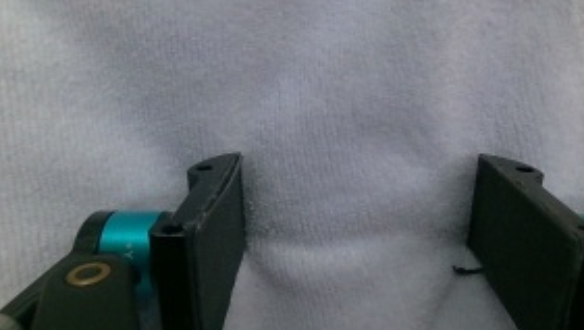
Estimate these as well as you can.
<question>Camera-to-spot at pixel (235, 9) range?</question>
<answer>Around 135 millimeters</answer>
<question>Let me know the depth of the folded white terry towel seen at (333, 73).</question>
<answer>Around 134 millimeters</answer>
<question>How far away does the spot at pixel (541, 9) sit from the point where this was shot?</question>
<answer>Around 136 millimeters</answer>
<question>In this picture, how far from the camera is the spot at pixel (576, 52)?</question>
<answer>Around 133 millimeters</answer>
<question>Which has the lower depth value, the spot at pixel (472, 28) or the spot at pixel (131, 171)?</question>
<answer>The spot at pixel (131, 171)</answer>
